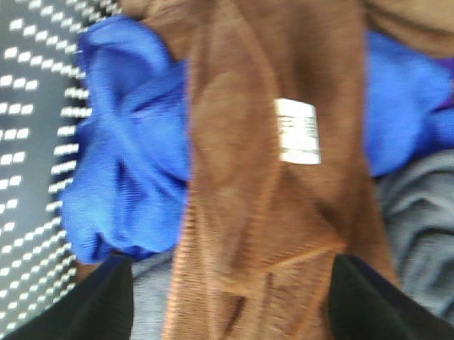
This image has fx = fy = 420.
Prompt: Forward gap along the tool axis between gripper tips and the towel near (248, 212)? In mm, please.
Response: 35 millimeters.

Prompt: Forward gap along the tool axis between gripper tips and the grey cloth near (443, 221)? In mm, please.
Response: 99 millimeters.

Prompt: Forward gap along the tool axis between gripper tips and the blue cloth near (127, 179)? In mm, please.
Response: 101 millimeters.

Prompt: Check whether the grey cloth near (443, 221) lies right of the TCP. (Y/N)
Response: Y

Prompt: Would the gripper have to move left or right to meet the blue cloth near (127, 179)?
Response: Left.

